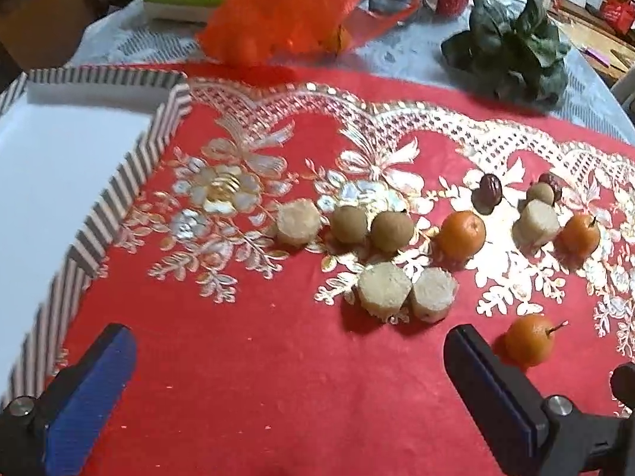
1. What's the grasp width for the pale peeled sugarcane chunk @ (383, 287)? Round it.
3 cm.
